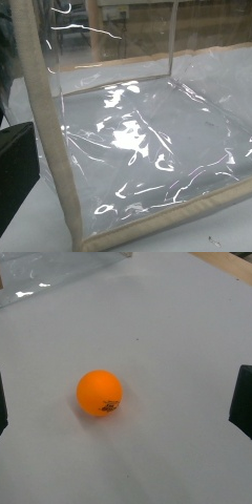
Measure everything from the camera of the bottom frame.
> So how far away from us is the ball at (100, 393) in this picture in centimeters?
Roughly 18.6 centimetres from the viewpoint.
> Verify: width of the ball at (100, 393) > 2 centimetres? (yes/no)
yes
